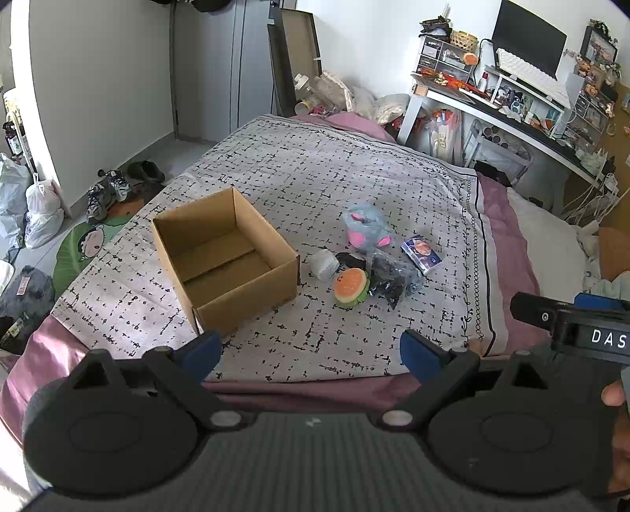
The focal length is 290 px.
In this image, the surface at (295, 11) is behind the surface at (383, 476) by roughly 84.0 cm.
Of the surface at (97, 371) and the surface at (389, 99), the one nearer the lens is the surface at (97, 371).
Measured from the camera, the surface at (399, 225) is 58.1 cm away.
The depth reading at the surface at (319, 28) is 103.0 cm.
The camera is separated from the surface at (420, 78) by 82.6 cm.
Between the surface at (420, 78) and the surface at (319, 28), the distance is 59.1 cm.
